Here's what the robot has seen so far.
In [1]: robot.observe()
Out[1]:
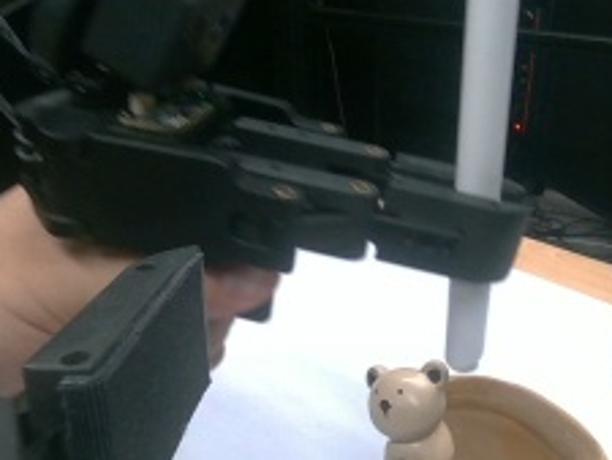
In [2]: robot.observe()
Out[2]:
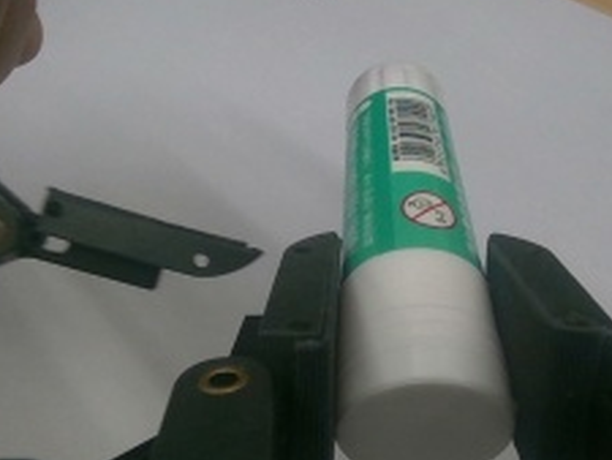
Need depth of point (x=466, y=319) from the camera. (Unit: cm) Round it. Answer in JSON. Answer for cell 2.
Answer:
{"value_cm": 8}
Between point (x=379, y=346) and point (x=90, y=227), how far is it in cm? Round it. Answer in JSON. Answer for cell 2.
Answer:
{"value_cm": 7}
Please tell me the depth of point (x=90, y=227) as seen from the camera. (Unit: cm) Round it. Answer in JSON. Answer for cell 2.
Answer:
{"value_cm": 11}
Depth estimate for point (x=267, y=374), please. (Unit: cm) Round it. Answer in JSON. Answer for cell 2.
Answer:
{"value_cm": 7}
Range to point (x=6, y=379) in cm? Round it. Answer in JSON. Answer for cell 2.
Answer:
{"value_cm": 23}
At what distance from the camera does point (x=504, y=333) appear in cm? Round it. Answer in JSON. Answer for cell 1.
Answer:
{"value_cm": 39}
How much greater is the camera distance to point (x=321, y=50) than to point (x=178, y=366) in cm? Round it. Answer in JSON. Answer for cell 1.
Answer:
{"value_cm": 144}
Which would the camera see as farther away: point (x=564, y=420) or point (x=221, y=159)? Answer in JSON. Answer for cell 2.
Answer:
{"value": "point (x=221, y=159)"}
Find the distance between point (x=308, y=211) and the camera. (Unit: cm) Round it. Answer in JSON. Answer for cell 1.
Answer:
{"value_cm": 15}
